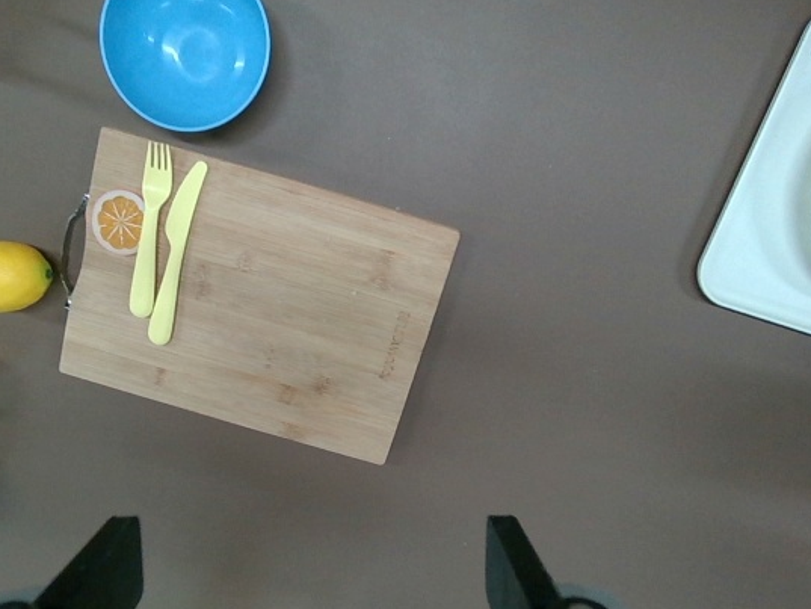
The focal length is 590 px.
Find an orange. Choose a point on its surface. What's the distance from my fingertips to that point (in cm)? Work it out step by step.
Where the fingertips would meet: pixel (315, 528), depth ≈ 16.4 cm
Orange: pixel (117, 213), depth ≈ 52.8 cm
Ahead = object depth - fingertip depth = 52.8 - 16.4 = 36.4 cm
Right of the fingertips ≈ -20.3 cm
Down from the fingertips ≈ -14.7 cm
Straight-line distance = √(ahead² + right² + down²) = √(36.4² + (-20.3)² + (-14.7)²) = 44.2 cm
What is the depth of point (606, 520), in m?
0.587
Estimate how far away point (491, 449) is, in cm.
57.6
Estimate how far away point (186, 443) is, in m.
0.589
